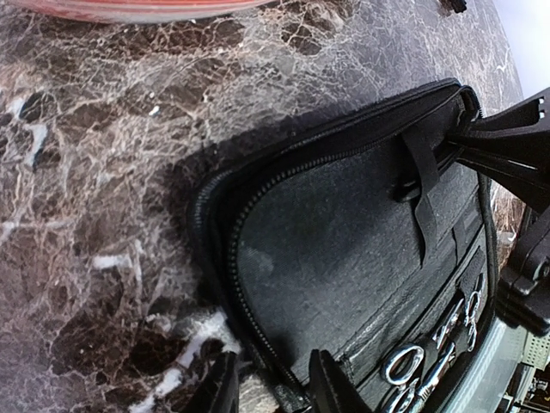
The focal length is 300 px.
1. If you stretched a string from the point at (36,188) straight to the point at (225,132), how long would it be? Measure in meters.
0.060 m
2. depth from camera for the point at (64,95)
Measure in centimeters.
6.6 cm
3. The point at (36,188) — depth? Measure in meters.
0.063 m
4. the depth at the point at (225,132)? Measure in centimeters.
9.2 cm
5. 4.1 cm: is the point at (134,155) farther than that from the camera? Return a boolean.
true
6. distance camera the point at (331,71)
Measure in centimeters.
11.6 cm
